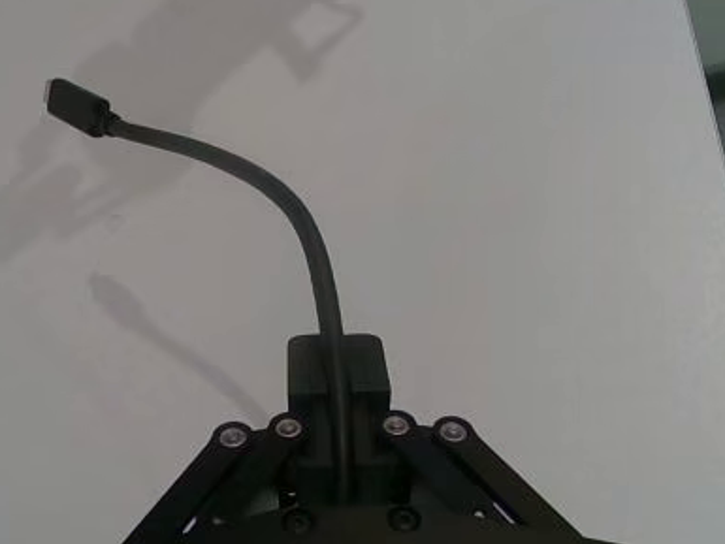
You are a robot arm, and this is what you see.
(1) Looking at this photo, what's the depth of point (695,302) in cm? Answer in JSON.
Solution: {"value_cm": 25.1}
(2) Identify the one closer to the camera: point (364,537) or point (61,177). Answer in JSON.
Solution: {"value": "point (364,537)"}
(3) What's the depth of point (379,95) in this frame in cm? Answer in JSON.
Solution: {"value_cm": 32.9}
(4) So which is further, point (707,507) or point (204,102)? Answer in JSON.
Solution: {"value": "point (204,102)"}
